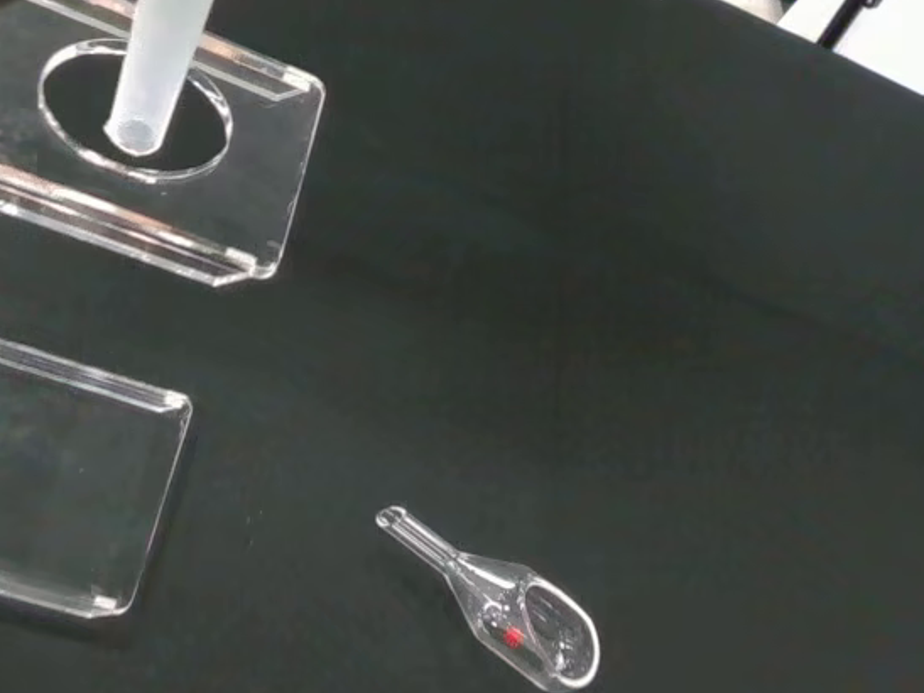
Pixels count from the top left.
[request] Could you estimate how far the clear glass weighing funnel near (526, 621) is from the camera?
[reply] Around 42 cm
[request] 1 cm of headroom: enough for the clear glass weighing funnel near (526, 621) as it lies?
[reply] No
